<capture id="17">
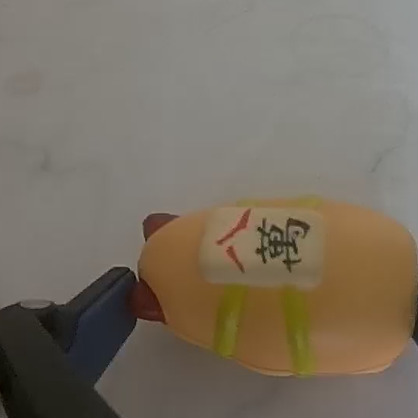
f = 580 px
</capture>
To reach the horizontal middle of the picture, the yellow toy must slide left.
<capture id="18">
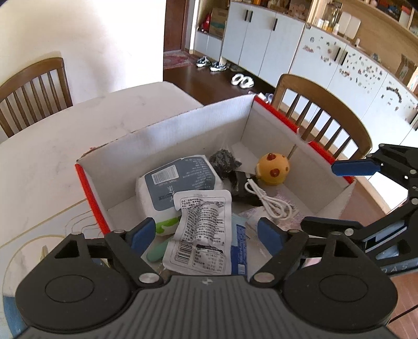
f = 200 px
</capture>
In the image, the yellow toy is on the right.
